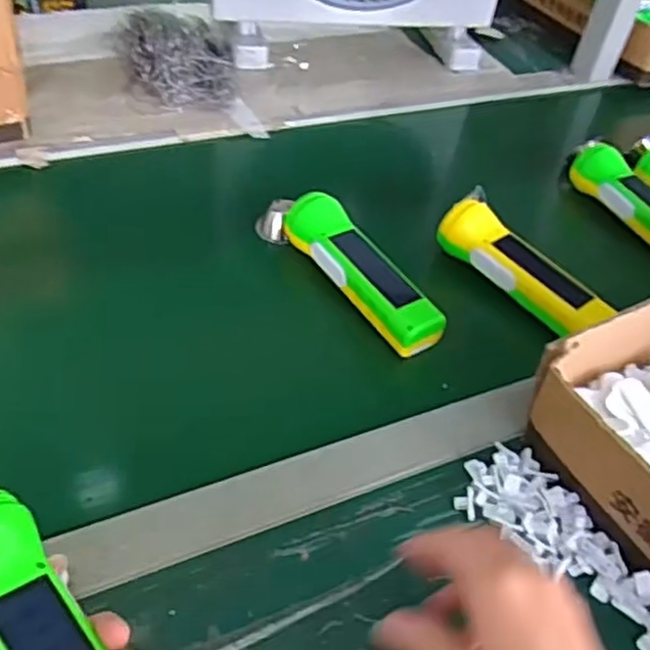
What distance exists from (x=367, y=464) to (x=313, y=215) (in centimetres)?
22.7

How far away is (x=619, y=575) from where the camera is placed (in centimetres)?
40.8

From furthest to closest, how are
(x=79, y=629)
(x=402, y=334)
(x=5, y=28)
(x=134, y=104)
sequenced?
(x=134, y=104), (x=5, y=28), (x=402, y=334), (x=79, y=629)

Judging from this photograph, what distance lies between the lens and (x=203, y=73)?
0.764m

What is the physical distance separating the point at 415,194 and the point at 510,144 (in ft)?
0.518

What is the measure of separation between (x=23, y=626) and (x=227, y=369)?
80.2 centimetres

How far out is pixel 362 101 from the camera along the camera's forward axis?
2.630 feet

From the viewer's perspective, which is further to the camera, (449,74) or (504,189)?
(504,189)

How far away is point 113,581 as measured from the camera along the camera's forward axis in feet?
1.253

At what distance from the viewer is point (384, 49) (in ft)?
3.112

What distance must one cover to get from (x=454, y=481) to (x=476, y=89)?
0.628 m

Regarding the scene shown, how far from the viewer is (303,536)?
410mm

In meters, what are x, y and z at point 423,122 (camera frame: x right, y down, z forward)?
(0.143, -0.293, 0.991)

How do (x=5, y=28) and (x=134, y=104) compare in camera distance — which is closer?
(x=5, y=28)

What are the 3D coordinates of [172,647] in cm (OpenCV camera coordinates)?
(-8.0, 16.9, 35.9)

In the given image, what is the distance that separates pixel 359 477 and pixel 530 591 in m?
0.163

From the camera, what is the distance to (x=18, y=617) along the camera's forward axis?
0.925 feet

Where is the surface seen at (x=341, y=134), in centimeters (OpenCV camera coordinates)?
(2.3, -27.2, 97.6)

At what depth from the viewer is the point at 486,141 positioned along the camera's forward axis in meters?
1.026

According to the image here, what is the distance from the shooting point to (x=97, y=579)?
38.1cm

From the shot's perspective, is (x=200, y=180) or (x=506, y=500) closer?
(x=506, y=500)

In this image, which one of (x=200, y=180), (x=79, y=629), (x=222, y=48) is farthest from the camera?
(x=200, y=180)

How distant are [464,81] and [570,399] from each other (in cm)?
61.4
